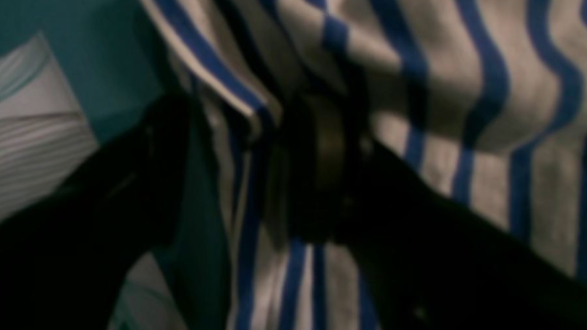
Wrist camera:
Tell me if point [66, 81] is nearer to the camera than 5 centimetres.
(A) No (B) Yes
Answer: A
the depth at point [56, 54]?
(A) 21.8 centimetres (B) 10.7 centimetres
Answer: B
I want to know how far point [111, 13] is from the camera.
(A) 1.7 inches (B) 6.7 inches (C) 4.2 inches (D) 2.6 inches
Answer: C
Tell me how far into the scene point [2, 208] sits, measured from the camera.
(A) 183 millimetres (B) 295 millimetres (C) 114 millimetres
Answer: C
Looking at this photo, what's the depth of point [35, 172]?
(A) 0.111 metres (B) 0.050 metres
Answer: A
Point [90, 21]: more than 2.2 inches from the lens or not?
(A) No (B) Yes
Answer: B
